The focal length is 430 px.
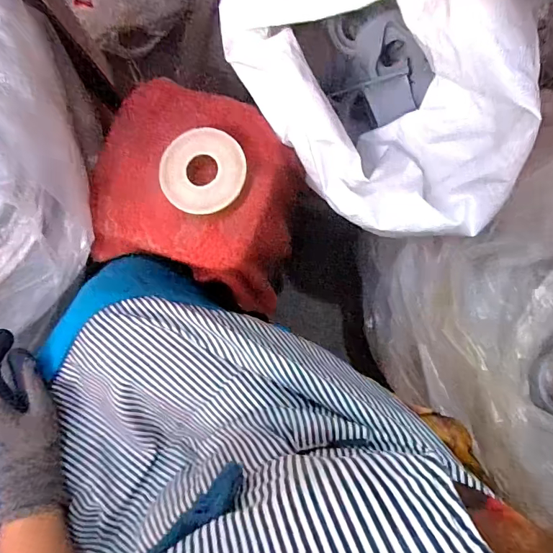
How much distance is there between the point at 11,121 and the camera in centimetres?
42.9

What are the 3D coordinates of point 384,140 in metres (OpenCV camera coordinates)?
(0.146, -0.184, 0.585)

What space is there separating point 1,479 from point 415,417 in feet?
1.325

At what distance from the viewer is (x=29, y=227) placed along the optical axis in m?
0.493

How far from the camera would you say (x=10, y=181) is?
465mm

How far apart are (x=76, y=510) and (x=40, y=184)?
13.37 inches

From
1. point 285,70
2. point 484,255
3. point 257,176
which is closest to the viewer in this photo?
point 285,70

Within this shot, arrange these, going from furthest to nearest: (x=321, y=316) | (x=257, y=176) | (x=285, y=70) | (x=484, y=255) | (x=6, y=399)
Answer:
(x=321, y=316), (x=484, y=255), (x=257, y=176), (x=285, y=70), (x=6, y=399)

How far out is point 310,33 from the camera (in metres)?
0.664

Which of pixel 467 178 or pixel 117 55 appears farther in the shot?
pixel 117 55

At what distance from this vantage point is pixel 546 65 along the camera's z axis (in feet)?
2.894

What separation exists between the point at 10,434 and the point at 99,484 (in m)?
0.098

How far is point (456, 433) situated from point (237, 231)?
1.075ft

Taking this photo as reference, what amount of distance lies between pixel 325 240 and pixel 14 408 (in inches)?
23.36

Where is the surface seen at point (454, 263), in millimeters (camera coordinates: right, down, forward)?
(232, -17, 565)

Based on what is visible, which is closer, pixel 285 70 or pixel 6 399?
pixel 6 399

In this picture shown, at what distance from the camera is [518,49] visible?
413mm

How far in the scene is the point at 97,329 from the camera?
0.438 metres

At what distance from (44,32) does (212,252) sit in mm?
288

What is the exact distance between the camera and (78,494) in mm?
427

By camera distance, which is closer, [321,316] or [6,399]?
[6,399]

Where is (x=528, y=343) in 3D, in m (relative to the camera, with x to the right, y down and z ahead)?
(0.345, 0.091, 0.595)

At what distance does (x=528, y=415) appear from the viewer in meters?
0.477
